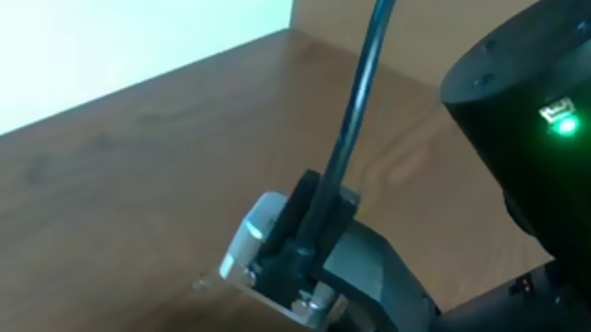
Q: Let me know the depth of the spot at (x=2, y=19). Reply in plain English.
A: From the lens, the spot at (x=2, y=19) is about 56.5 centimeters away.
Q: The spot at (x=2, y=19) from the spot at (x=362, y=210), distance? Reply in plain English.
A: Measured point to point, the spot at (x=2, y=19) and the spot at (x=362, y=210) are 40.9 centimeters apart.
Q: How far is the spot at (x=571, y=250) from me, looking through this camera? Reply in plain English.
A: From the viewpoint of this photo, the spot at (x=571, y=250) is 16.1 centimeters away.
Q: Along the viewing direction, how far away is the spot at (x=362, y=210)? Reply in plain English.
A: The spot at (x=362, y=210) is at a depth of 62.2 centimeters.
